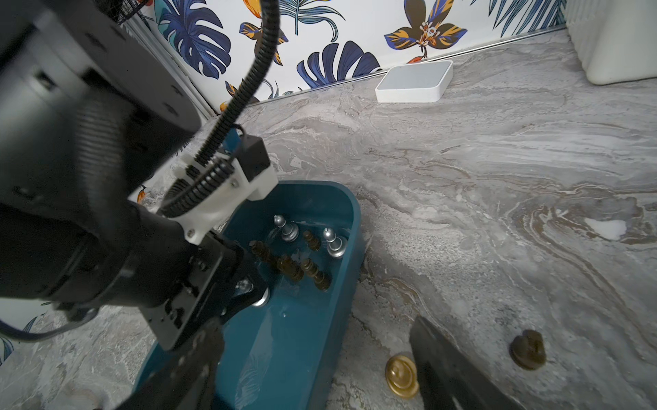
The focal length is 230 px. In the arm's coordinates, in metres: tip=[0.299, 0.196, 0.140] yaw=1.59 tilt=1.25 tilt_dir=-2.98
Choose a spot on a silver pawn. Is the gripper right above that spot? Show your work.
Silver pawn: at (288, 228)
Spot straight below the gripper: (384, 380)
Offset right in the image ≈ -0.092 m
Offset up in the image ≈ 0.154 m
Image right, in the arm's axes = (cos(yaw), sin(yaw)) = (cos(1.59), sin(1.59)) = (-0.019, 1.000)
Image up, in the arm's axes = (-sin(yaw), cos(yaw)) = (-1.000, -0.019)
Move = offset right × image right + offset up × image up = -0.092 × (-0.019, 1.000) + 0.154 × (-1.000, -0.019) = (-0.152, -0.095) m
Target = tip + move = (0.299, 0.196) + (-0.152, -0.095) = (0.147, 0.101) m
Distance to move = √((-0.152)² + (-0.095)²) = 0.179 m
Lined up (within 0.02 m)? 0.179 ≥ 0.02, so no
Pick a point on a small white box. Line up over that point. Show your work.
Small white box: at (418, 81)
Spot straight below the gripper: (384, 380)
Offset right in the image ≈ 0.128 m
Offset up in the image ≈ 0.350 m
Image right, in the arm's axes = (cos(yaw), sin(yaw)) = (cos(1.59), sin(1.59)) = (-0.019, 1.000)
Image up, in the arm's axes = (-sin(yaw), cos(yaw)) = (-1.000, -0.019)
Move = offset right × image right + offset up × image up = 0.128 × (-0.019, 1.000) + 0.350 × (-1.000, -0.019) = (-0.352, 0.121) m
Target = tip + move = (0.299, 0.196) + (-0.352, 0.121) = (-0.053, 0.317) m
Distance to move = √((-0.352)² + 0.121²) = 0.372 m
Lined up before the move (within 0.02 m)? 0.372 ≥ 0.02, so no
